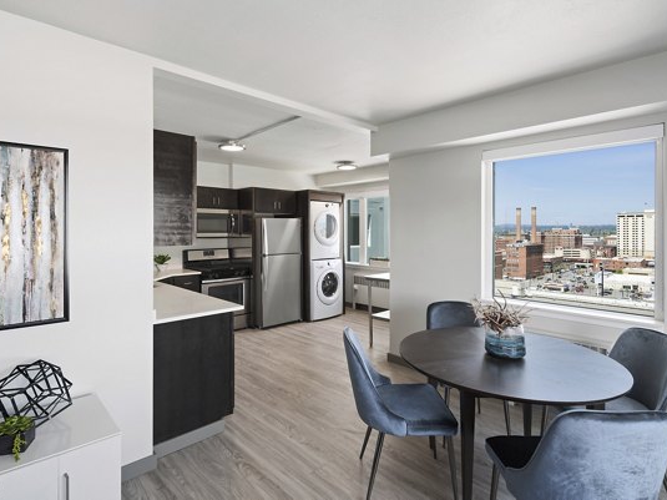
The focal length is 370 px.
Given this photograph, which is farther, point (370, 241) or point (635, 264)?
point (370, 241)

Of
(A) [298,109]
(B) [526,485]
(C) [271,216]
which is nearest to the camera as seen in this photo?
(B) [526,485]

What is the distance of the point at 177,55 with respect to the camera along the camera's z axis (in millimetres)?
2179

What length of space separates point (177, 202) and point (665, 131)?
130 inches

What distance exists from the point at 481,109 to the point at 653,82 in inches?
40.3

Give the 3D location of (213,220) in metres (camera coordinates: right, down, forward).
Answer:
(-1.81, -0.45, 5.53)

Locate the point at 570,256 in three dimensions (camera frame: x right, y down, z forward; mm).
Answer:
(1926, 50, 3101)

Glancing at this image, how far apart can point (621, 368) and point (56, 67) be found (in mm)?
3216

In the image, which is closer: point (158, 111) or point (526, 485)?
point (526, 485)

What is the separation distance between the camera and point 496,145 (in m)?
3.24

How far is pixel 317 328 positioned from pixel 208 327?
3.11 metres

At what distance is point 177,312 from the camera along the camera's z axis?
7.93ft

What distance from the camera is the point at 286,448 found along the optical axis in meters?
2.44

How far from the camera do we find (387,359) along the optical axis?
4117 millimetres

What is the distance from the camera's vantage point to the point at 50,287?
1.82 m

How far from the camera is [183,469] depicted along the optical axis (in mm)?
2202

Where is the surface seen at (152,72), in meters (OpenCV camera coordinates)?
(-1.10, -1.07, 2.20)

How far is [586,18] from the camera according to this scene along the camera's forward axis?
186 cm

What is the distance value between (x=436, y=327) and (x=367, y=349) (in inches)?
70.2

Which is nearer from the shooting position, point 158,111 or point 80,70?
point 80,70

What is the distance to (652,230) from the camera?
2.63m

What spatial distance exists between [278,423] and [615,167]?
10.3 feet

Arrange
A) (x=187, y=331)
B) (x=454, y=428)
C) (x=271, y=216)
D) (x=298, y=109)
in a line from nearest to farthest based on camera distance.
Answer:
1. (x=454, y=428)
2. (x=187, y=331)
3. (x=298, y=109)
4. (x=271, y=216)
